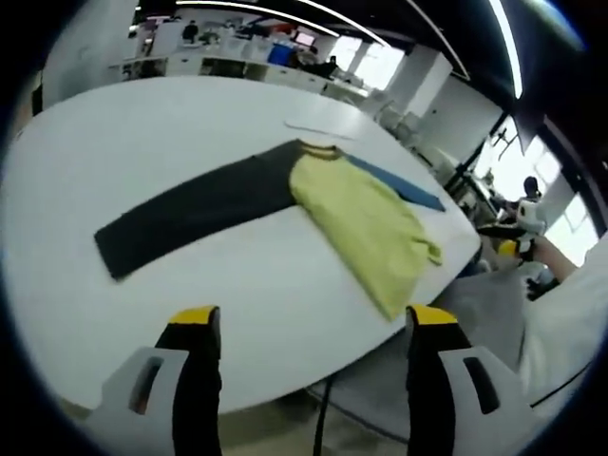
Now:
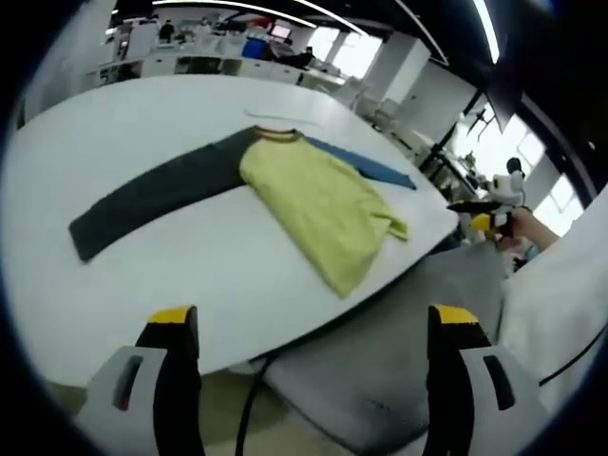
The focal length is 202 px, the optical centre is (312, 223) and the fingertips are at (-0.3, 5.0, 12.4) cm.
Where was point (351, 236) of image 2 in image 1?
[397, 260]
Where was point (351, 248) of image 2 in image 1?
[397, 273]
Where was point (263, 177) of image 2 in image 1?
[314, 196]
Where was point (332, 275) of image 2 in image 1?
[381, 298]
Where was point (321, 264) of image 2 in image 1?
[371, 288]
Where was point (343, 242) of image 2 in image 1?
[390, 267]
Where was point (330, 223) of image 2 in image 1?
[377, 247]
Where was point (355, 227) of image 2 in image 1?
[400, 252]
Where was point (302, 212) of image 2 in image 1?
[352, 234]
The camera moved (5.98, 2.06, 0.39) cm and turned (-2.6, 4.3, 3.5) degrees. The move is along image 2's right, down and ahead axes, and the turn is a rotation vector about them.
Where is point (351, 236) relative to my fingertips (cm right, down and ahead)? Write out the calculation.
In image 1: (397, 260)
Lens distortion: too large to triangulate
Estimated depth ≈ 33.6 cm
Right of the camera ≈ 6.7 cm
Down from the camera ≈ 2.1 cm
Offset = (right, down, depth) - fingertips = (6.7, 2.1, 33.6) - (-0.3, 5.0, 12.4) = (7.0, -2.9, 21.2) cm
Would the fingertips close on that exact spot? no
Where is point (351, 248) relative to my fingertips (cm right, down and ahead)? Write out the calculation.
In image 1: (397, 273)
Lens distortion: too large to triangulate
Estimated depth ≈ 30.4 cm
Right of the camera = (x - centre x) × depth / focal length = (351 - 312) × 30.4 / 202 = 5.9 cm
Down from the camera = (y - centre y) × depth / focal length = (248 - 223) × 30.4 / 202 = 3.8 cm
Offset = (right, down, depth) - fingertips = (5.9, 3.8, 30.4) - (-0.3, 5.0, 12.4) = (6.2, -1.2, 18.0) cm
Would the fingertips close on that exact spot? no
